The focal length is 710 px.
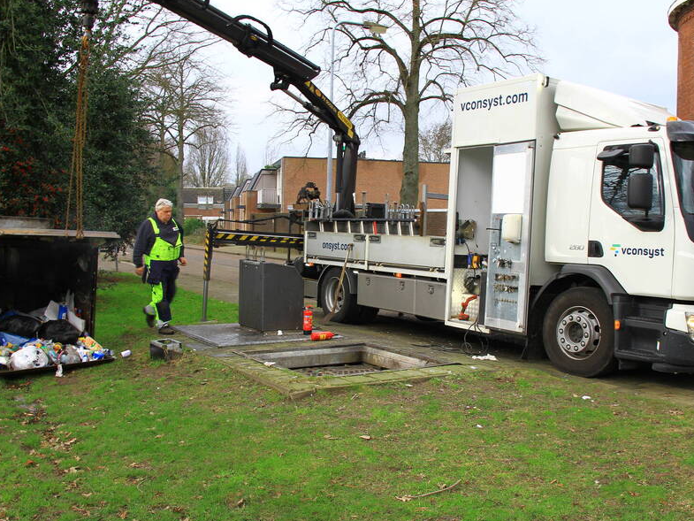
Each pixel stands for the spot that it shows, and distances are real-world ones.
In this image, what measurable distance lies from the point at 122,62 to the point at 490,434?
46.6 feet

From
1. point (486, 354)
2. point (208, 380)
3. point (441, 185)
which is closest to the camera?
point (208, 380)

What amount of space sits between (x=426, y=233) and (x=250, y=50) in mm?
4349

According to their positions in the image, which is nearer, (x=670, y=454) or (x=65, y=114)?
(x=670, y=454)

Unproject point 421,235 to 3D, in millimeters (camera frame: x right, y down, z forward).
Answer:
(1111, -370, 10624)

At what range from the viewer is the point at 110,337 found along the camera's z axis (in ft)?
33.4

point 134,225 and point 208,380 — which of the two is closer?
point 208,380

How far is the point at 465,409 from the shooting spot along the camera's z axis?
6124mm

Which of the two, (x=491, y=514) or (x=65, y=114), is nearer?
(x=491, y=514)

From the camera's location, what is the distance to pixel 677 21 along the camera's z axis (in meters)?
26.2

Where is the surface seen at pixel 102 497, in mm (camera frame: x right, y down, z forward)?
(-1501, 1457, 4464)

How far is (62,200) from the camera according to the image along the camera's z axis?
13301 mm

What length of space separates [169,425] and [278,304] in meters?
4.00

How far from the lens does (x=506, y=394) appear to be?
6.63 m

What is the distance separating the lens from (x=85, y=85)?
9.43 meters

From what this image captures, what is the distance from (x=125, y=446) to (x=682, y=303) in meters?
5.42

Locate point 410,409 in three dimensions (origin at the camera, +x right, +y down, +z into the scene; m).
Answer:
(0.55, 1.27, 6.09)

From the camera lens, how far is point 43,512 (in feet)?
14.0

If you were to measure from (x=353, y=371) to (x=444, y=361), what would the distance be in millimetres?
1065

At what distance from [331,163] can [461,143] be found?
1964cm

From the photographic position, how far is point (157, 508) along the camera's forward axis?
169 inches

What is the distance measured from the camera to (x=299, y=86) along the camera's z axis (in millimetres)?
12912

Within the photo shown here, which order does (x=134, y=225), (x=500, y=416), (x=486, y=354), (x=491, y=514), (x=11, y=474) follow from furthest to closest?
(x=134, y=225)
(x=486, y=354)
(x=500, y=416)
(x=11, y=474)
(x=491, y=514)
